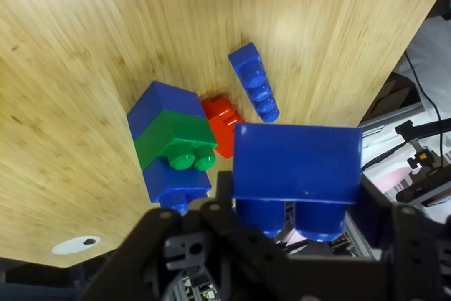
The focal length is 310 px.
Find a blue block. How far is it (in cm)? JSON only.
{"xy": [163, 96], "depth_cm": 32.6}
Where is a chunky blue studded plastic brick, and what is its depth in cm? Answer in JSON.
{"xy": [174, 186], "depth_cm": 31.2}
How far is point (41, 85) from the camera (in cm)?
28.1
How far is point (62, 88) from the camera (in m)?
0.293
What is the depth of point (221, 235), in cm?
10.0
